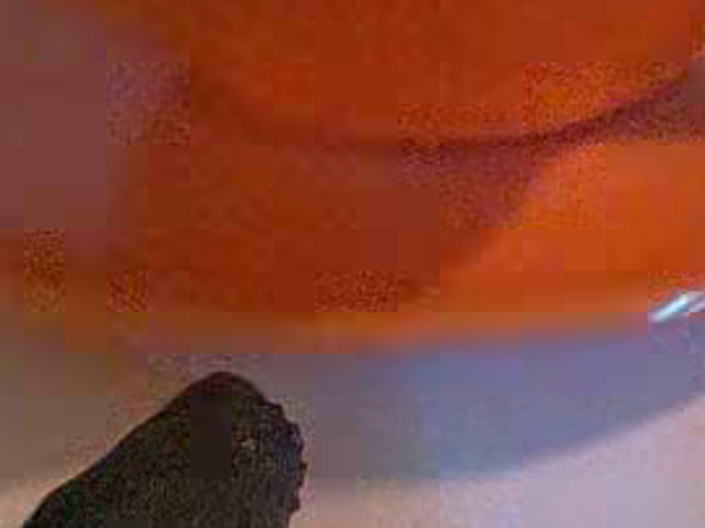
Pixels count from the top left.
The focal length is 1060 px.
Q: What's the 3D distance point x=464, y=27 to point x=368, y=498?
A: About 5.1 cm
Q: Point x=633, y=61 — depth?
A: About 13.0 cm
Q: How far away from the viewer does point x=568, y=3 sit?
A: About 10.3 cm
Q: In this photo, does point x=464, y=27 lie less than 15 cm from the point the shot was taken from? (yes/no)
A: Yes
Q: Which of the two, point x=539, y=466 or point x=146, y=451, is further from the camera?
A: Point x=539, y=466
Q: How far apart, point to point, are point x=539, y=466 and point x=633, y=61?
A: About 5.2 cm
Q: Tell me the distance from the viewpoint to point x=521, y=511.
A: About 11.2 cm
